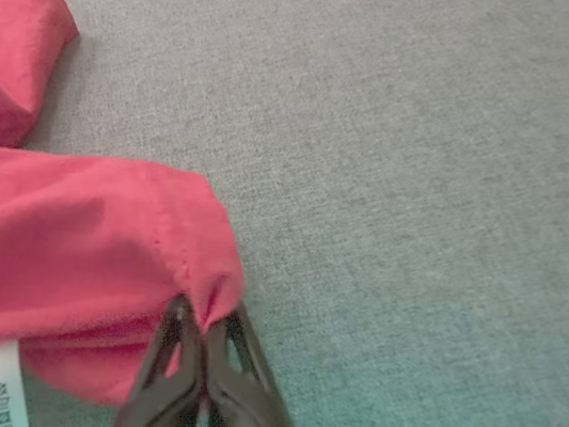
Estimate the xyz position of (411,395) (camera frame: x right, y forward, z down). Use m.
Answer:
(0.029, 0.128, 0.042)

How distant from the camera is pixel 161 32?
0.753 feet

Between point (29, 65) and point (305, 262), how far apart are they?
0.412 ft

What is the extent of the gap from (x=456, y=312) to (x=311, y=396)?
0.042 metres

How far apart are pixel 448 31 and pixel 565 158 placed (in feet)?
0.237

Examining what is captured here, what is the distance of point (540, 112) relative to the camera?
18.2 centimetres

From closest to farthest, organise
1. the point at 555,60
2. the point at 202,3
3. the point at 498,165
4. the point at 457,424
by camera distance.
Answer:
the point at 457,424, the point at 498,165, the point at 555,60, the point at 202,3

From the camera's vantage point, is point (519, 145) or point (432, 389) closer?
point (432, 389)

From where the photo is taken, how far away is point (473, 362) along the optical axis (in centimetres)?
13.3

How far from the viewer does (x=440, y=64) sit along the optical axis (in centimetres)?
20.1

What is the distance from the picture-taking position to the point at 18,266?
11.3cm

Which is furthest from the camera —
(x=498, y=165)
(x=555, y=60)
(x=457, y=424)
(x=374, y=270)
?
(x=555, y=60)

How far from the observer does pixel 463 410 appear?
0.126m

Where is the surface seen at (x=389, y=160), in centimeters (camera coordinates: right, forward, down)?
(3.1, 17.1, -1.6)

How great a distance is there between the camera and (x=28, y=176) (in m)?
0.128

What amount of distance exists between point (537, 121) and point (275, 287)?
0.329ft

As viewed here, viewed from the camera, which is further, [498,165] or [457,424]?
[498,165]

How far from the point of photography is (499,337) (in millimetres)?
136

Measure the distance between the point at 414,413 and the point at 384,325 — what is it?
0.071ft

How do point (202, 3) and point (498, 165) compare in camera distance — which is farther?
point (202, 3)

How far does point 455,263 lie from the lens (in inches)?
5.84

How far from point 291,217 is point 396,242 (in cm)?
2.9

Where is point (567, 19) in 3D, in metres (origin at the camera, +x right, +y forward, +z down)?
(0.104, 0.215, -0.072)
